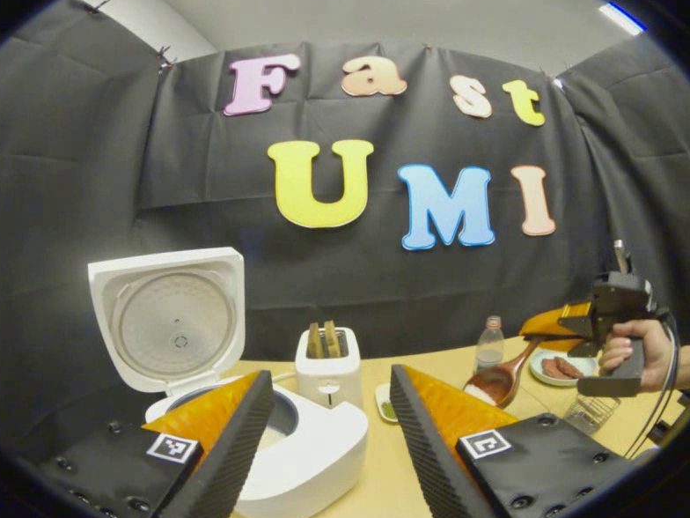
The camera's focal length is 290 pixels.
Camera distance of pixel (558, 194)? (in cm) Pixel (558, 194) sits 91.2 cm from the camera.
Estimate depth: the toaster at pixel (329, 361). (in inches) The toaster at pixel (329, 361) appears at a camera distance of 21.5 in.
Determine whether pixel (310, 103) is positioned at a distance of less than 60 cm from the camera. No
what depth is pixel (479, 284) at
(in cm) From the viewpoint of this photo, pixel (479, 284) is 94.4 cm away.
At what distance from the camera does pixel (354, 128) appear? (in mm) The z-distance from the camera to pixel (354, 128) is 892 mm.
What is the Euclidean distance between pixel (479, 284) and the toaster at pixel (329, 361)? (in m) The distance separating pixel (479, 284) and the toaster at pixel (329, 361) is roughly 0.670 m.
